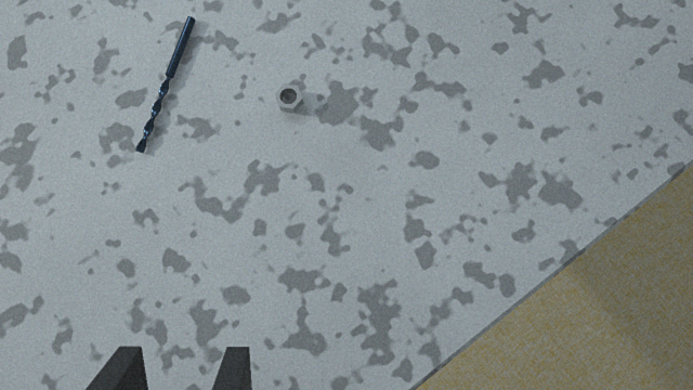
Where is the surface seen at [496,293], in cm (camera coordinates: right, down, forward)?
(5.5, 3.6, 16.6)

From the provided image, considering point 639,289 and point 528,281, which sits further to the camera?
point 639,289

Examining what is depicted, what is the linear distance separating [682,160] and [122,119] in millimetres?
219

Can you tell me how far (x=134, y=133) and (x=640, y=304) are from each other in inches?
40.62

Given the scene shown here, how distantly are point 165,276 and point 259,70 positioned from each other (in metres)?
0.089

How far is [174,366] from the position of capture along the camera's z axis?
6.45 inches

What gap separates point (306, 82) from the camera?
0.182 meters

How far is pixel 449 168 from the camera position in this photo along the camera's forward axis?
17.5cm

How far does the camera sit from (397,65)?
183 mm

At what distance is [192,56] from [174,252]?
0.080m

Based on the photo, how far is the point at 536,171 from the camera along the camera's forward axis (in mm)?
173

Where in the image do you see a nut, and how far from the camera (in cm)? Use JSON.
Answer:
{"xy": [285, 91], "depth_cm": 17.9}

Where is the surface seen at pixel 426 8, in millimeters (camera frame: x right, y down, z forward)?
(33, -77, 187)

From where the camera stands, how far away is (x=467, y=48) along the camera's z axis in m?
0.183

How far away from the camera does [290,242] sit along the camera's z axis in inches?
6.73

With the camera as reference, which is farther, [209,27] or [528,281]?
[209,27]

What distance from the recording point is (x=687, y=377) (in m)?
0.889
